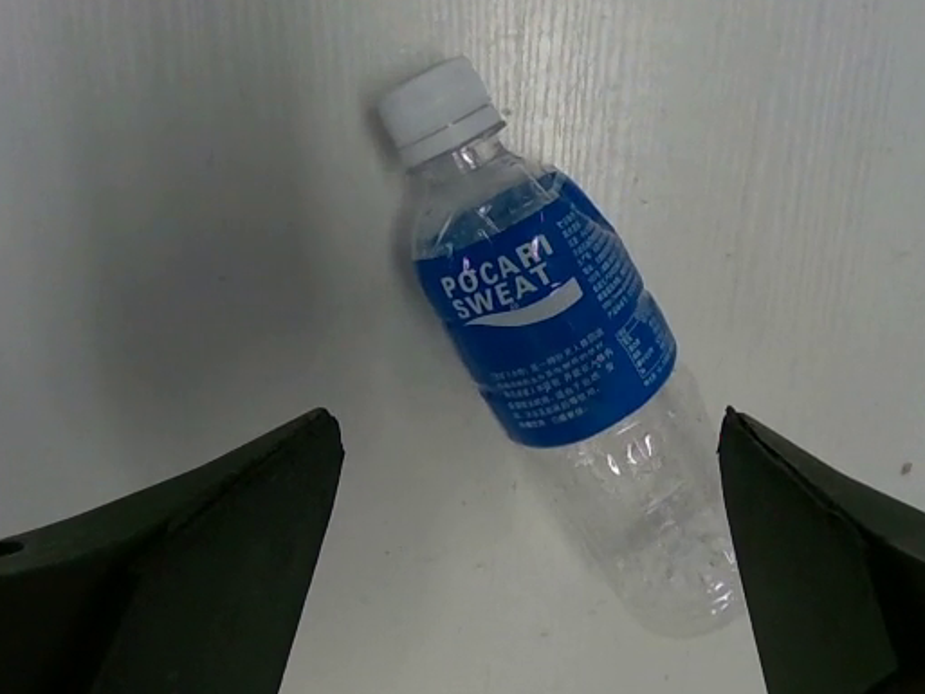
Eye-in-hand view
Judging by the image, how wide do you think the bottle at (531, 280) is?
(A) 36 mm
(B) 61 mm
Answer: B
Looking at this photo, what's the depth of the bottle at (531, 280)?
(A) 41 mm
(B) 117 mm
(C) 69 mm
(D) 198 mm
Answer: D
